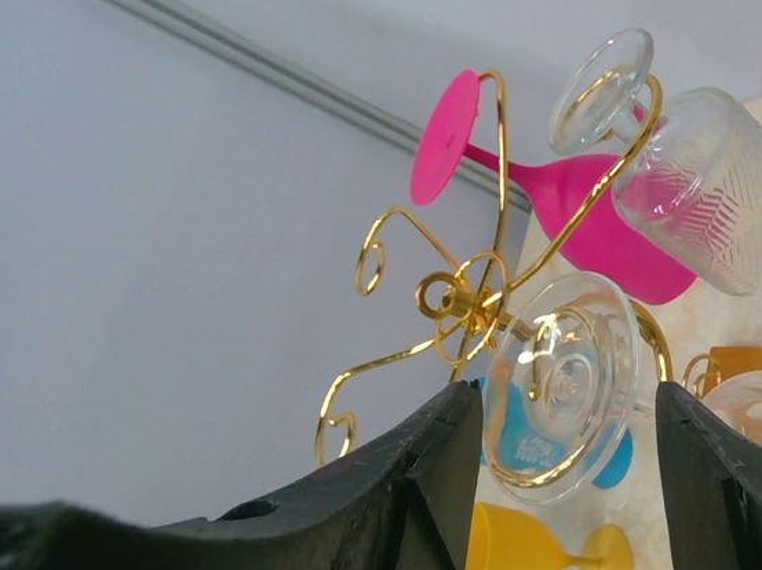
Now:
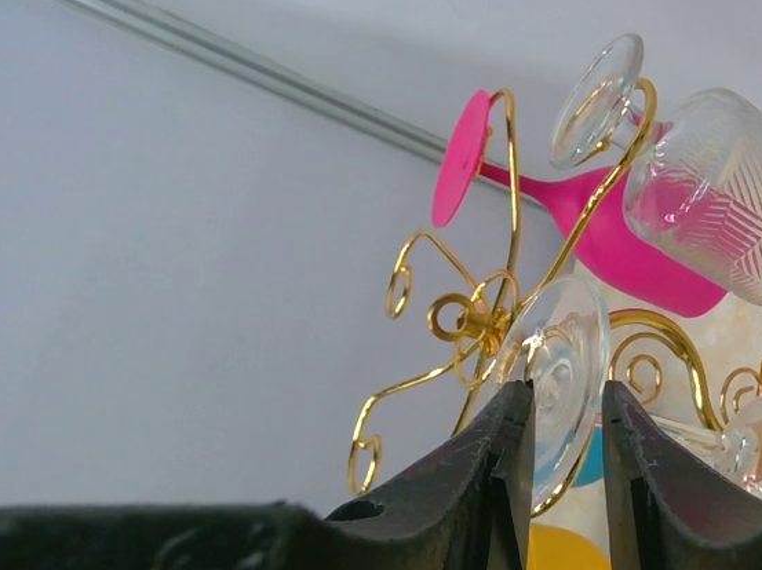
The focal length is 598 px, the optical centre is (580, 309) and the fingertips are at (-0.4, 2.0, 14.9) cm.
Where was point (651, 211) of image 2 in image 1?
[641, 201]
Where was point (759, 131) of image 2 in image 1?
[749, 132]
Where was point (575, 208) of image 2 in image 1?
[555, 194]
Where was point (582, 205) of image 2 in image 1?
[561, 191]
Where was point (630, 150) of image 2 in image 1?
[636, 143]
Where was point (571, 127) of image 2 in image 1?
[571, 115]
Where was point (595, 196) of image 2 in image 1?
[600, 185]
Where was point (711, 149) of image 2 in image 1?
[705, 145]
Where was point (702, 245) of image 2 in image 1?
[691, 236]
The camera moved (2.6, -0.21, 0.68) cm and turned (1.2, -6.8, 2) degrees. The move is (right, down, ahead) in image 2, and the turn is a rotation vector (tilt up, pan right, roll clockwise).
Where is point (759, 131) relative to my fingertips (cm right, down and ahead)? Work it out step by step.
In image 1: (749, 132)
Lens distortion: small
Without the rotation = (749, 132) rotated by (-1.2, 6.8, -2) degrees = (821, 131)
Disparity in x = 821 - 759 = 62 px
Pixels from centre = 821 - 580 = 241 px
Depth = (focal length · move right - pixels from centre · move ahead) / disparity = (598 · 2.6 - 241 · 0.68) / 62 = (1554.8 - 163.88) / 62 = 1390.92 / 62 = 22.4 cm
Right of the camera = (x - centre x) · depth / focal length = (759 - 580) · 22.4 / 598 = 6.7 cm
Down from the camera = (y - centre y) · depth / focal length = (131 - 309) · 22.4 / 598 = -6.7 cm
From the fingertips = (right, down, depth) - fingertips = (6.7, -6.7, 22.4) - (-0.4, 2.0, 14.9) = (7.1, -8.7, 7.5) cm
Is that point where the fingertips would close? no
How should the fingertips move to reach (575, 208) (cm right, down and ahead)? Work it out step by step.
In image 1: (555, 194)
Lens distortion: small
Without the rotation = (555, 194) rotated by (-1.2, 6.8, -2) degrees = (622, 206)
Disparity in x = 622 - 575 = 47 px
Pixels from centre = 622 - 580 = 42 px
Depth = (focal length · move right - pixels from centre · move ahead) / disparity = (598 · 2.6 - 42 · 0.68) / 47 = (1554.8 - 28.56) / 47 = 1526.24 / 47 = 32.5 cm
Right of the camera = (x - centre x) · depth / focal length = (575 - 580) · 32.5 / 598 = -0.3 cm
Down from the camera = (y - centre y) · depth / focal length = (208 - 309) · 32.5 / 598 = -5.5 cm
From the fingertips = (right, down, depth) - fingertips = (-0.3, -5.5, 32.5) - (-0.4, 2.0, 14.9) = (0.1, -7.5, 17.6) cm
Is that point where the fingertips would close? no
